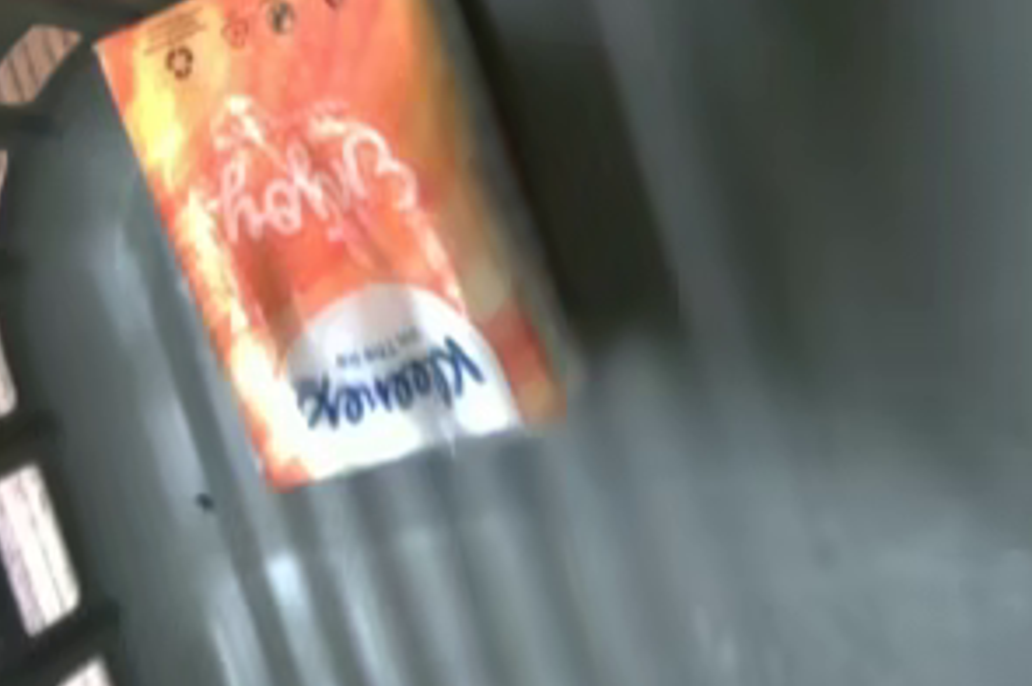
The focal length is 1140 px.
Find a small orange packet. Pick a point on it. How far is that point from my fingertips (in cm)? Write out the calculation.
Where the fingertips would meet: at (447, 632), depth ≈ 9.5 cm
Small orange packet: at (295, 85), depth ≈ 16.3 cm
Ahead = object depth − fingertip depth = 16.3 − 9.5 = 6.8 cm
Right of the fingertips ≈ -2.3 cm
Down from the fingertips ≈ -5.4 cm
Straight-line distance = √(ahead² + right² + down²) = √(6.8² + (-2.3)² + (-5.4)²) = 9.0 cm
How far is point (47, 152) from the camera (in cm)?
19.6
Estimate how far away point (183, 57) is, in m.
0.168
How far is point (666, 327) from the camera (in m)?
0.184
